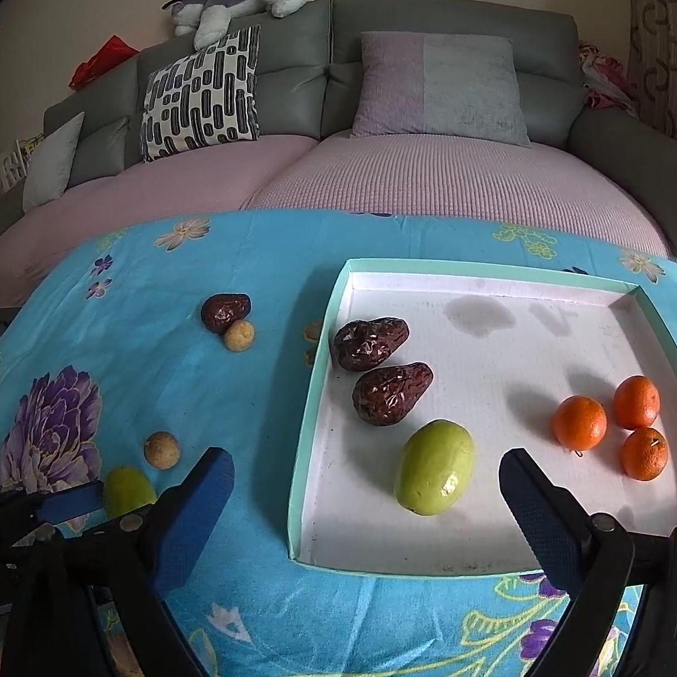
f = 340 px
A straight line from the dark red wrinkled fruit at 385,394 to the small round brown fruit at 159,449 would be 14.5 centimetres long.
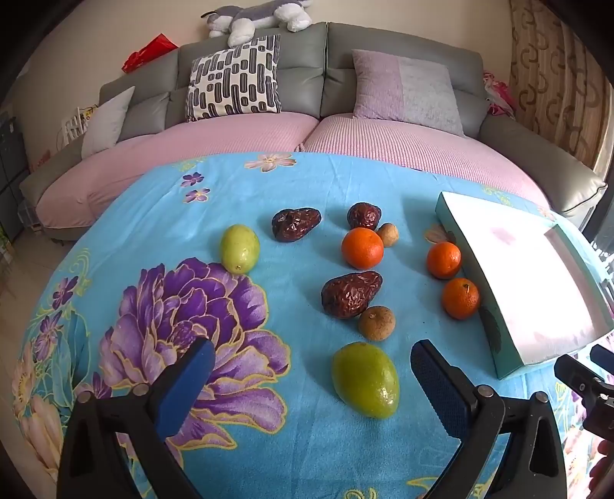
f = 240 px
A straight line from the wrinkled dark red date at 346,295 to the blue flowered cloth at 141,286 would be 18.9 centimetres long.
